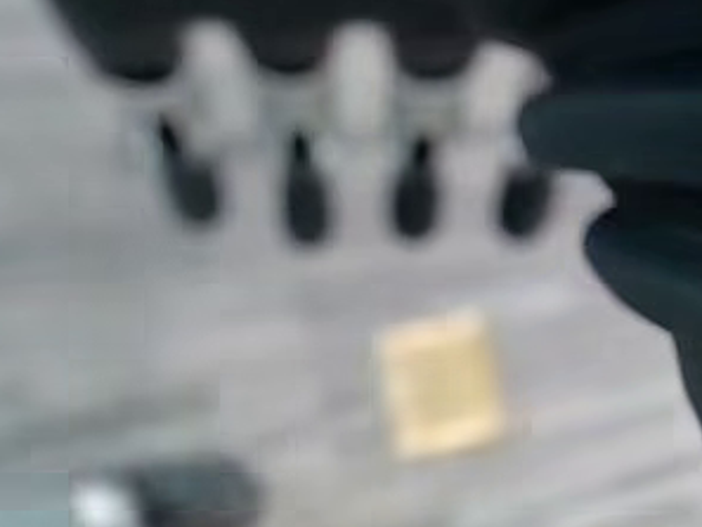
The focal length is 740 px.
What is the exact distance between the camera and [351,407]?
1.963ft

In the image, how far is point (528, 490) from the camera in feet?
2.04

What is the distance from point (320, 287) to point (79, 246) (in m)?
0.19

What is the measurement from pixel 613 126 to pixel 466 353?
0.57m

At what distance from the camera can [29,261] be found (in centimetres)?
56.8

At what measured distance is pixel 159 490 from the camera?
0.54 m

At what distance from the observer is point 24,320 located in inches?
21.79

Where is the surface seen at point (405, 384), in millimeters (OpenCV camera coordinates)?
(46, 102, 616)

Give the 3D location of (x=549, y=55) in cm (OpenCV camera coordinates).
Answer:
(2.4, -2.4, 9.1)

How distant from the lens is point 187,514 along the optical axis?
1.758 feet

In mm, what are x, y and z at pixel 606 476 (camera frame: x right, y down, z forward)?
(235, 195, 650)

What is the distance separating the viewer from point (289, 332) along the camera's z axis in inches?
23.71

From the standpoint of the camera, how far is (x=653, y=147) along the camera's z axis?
0.263ft

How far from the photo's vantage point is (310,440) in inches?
22.87

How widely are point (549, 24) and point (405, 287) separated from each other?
55.7cm

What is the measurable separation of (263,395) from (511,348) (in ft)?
0.76

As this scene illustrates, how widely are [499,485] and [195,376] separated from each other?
27.3cm
